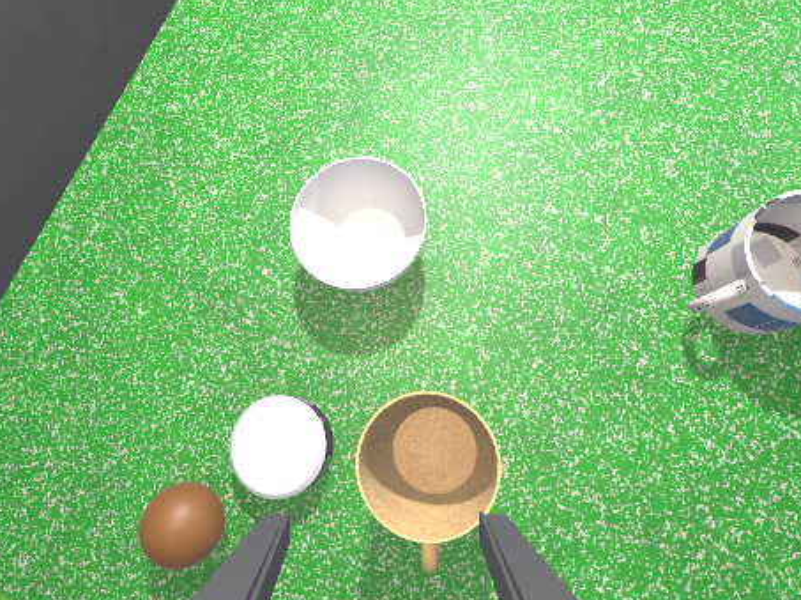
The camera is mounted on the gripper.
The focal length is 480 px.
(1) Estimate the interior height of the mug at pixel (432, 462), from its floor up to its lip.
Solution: 11.4 centimeters.
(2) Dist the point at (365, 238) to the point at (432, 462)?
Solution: 21.4 centimeters.
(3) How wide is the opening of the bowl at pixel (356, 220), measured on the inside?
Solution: 11.4 centimeters.
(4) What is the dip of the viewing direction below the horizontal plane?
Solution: 76 degrees.
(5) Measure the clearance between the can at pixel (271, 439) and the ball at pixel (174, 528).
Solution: 2.4 centimeters.
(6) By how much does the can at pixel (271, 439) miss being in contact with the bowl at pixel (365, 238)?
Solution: 10.1 centimeters.
